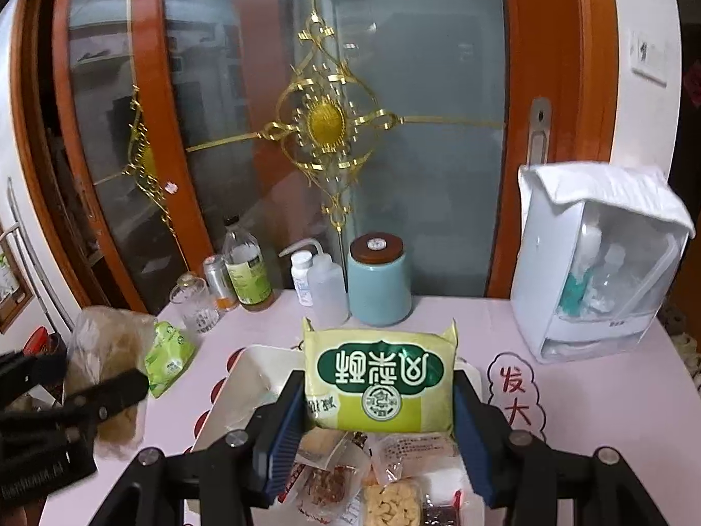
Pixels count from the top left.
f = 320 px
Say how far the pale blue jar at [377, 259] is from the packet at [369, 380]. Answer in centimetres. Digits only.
38.1
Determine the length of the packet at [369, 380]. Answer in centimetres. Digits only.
5.2
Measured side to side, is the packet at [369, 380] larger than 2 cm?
yes
